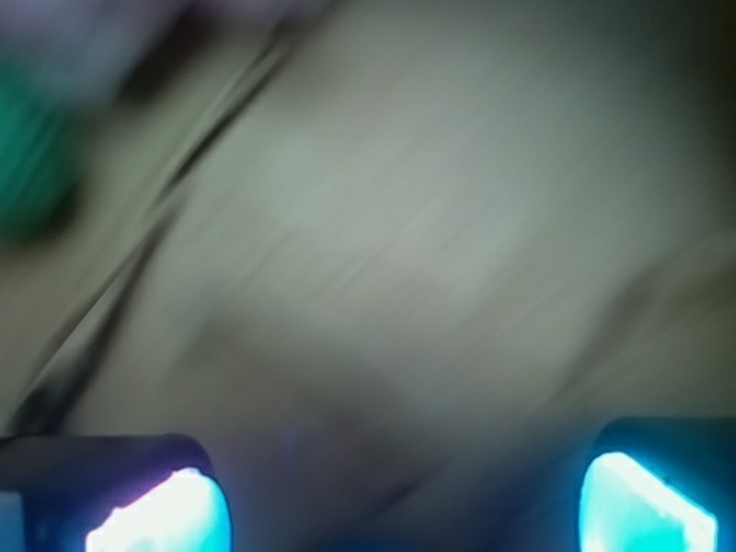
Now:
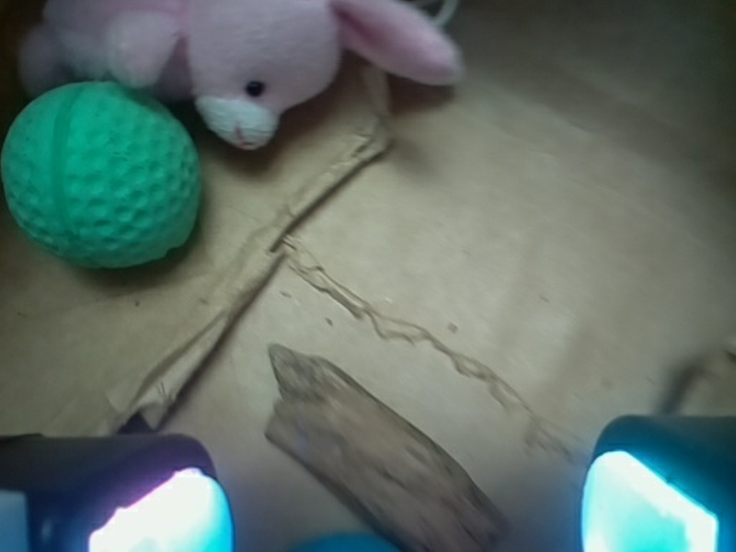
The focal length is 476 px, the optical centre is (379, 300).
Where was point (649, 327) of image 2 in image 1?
[589, 269]
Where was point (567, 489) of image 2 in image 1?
[503, 433]
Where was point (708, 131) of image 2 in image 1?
[658, 49]
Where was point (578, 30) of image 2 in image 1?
out of view
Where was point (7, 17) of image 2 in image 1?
out of view
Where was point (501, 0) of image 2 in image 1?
out of view
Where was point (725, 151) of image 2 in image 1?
[678, 71]
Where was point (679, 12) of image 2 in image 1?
out of view
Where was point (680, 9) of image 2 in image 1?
out of view
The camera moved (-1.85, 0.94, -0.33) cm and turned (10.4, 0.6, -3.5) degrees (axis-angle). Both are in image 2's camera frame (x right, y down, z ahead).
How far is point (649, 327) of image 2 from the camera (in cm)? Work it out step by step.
In image 1: (589, 269)
Lens distortion: small
Without the rotation = (589, 269) rotated by (-10.4, -0.6, 3.5) degrees = (583, 368)
Parallax in x = 583 - 649 = -66 px
Pixels from centre = 583 - 379 = 204 px
Depth = (focal length * move right - pixels from centre * move ahead) / parallax = (476 * (-1.85) - 204 * (-0.33)) / (-66) = (-880.6 - (-67.32)) / (-66) = -813.28 / (-66) = 12.3 cm
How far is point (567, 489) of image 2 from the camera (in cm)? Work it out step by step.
In image 1: (503, 433)
Lens distortion: small
Without the rotation = (503, 433) rotated by (-10.4, -0.6, 3.5) degrees = (495, 540)
Parallax in x = 495 - 567 = -72 px
Pixels from centre = 495 - 379 = 116 px
Depth = (focal length * move right - pixels from centre * move ahead) / parallax = (476 * (-1.85) - 116 * (-0.33)) / (-72) = (-880.6 - (-38.28)) / (-72) = -842.32 / (-72) = 11.7 cm
